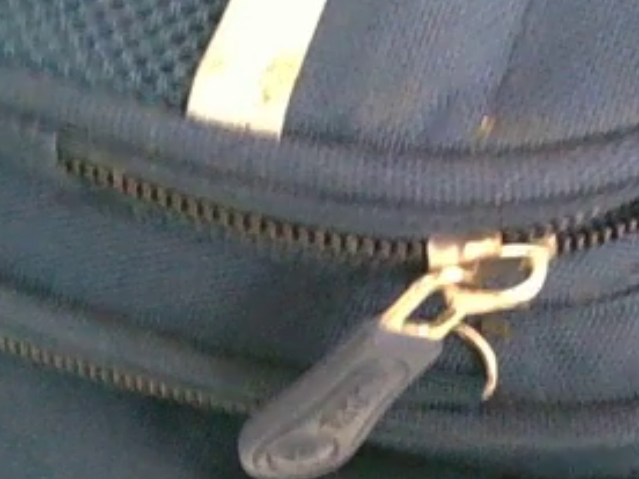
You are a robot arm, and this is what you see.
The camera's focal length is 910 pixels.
1. depth check: the spot at pixel (258,119) vs the spot at pixel (186,466), which is farther
The spot at pixel (186,466)
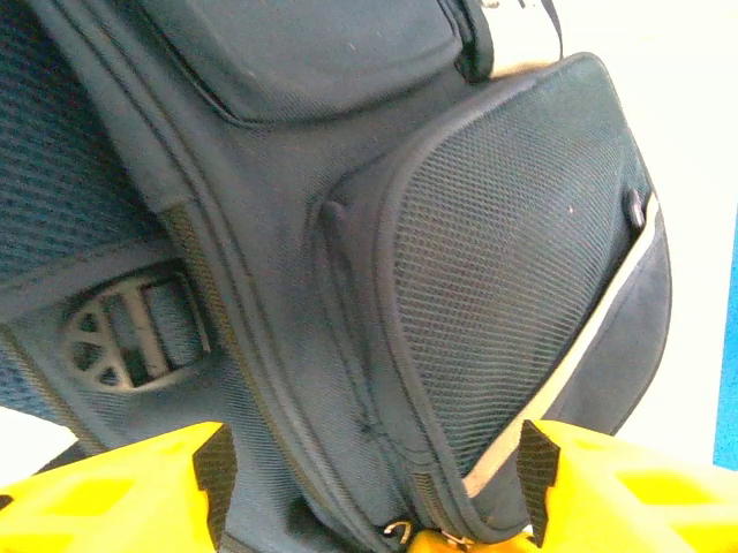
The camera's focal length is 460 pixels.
2. depth check: the spot at pixel (577,248) vs the spot at pixel (371,454), which is farther
The spot at pixel (577,248)
